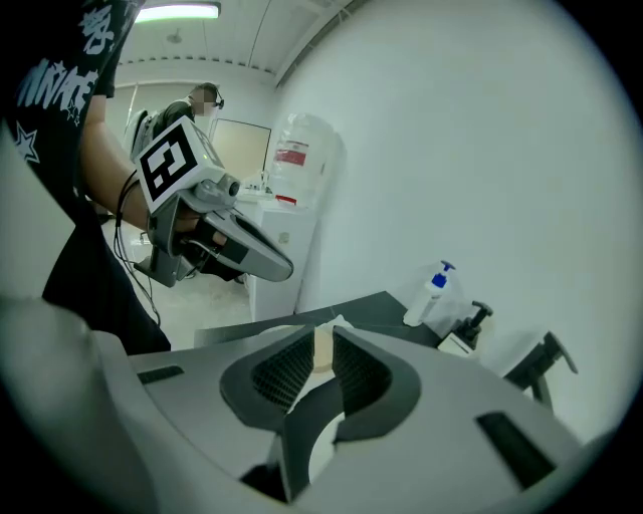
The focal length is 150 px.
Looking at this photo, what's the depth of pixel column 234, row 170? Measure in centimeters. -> 205.9 centimeters.
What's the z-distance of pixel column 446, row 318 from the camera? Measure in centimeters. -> 29.0 centimeters.
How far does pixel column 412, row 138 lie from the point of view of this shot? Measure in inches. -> 13.6 inches.
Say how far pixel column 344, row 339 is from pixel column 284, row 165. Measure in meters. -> 0.730 meters.
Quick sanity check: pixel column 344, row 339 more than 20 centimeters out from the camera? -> Nope.
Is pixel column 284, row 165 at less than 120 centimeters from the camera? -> Yep.
